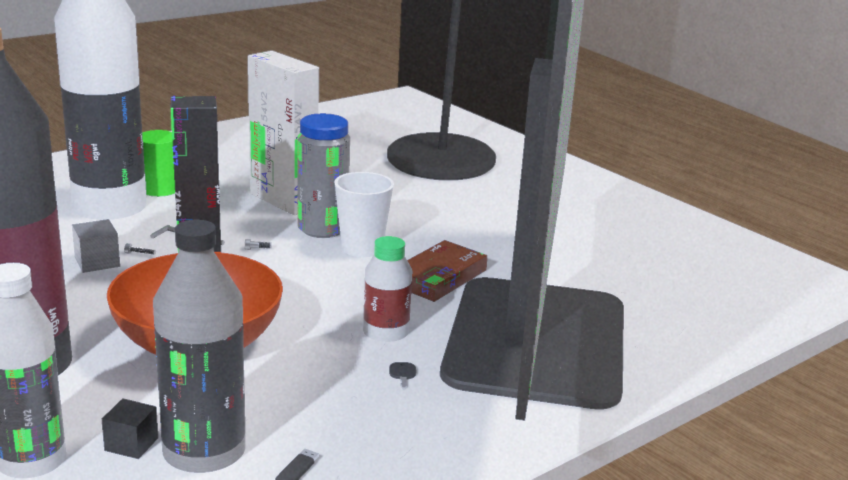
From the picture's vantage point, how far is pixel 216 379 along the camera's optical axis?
32.66 inches

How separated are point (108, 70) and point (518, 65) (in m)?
1.781

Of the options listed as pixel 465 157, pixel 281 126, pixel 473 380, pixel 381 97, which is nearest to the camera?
pixel 473 380

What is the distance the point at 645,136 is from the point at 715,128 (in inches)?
14.21

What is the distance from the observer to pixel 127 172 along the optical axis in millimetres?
1274

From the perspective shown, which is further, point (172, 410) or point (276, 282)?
point (276, 282)

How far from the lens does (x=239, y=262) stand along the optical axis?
1089 mm

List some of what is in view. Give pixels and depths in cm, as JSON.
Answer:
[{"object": "plug", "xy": [298, 465], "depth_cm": 86.5}, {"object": "cube", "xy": [130, 428], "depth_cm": 86.2}]

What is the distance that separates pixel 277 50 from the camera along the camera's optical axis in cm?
535.1

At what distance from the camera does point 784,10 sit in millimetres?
4560

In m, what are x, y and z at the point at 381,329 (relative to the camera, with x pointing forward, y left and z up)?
(1.057, 0.042, -0.088)

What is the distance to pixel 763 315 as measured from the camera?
45.40 inches

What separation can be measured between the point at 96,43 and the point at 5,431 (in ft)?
1.708

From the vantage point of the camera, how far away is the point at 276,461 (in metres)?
0.880

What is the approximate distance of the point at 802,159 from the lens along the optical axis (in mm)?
4308

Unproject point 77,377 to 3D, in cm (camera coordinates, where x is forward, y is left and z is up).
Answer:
(97.6, 31.4, -12.4)

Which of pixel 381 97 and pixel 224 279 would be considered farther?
pixel 381 97

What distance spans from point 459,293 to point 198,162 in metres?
0.307
